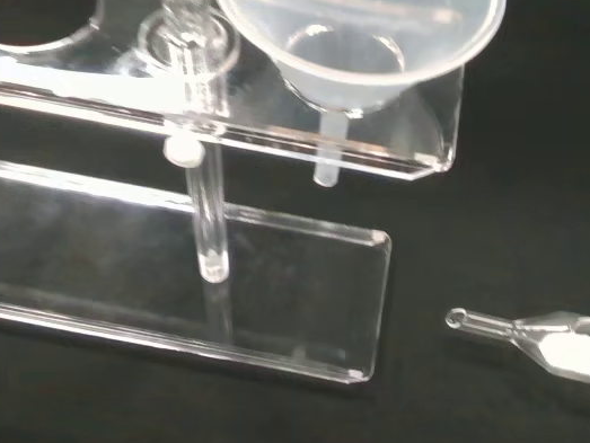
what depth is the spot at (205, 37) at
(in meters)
Depth: 0.249 meters.
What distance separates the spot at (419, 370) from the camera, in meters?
Approximately 0.379 meters.
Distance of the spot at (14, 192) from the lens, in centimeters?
Approximately 42.6 centimeters.
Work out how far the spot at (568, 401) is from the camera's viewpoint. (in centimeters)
Roughly 37.4 centimeters from the viewpoint.
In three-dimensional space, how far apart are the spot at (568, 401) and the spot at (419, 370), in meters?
I'd say 0.082 meters.
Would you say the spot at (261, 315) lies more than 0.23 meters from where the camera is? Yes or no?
yes
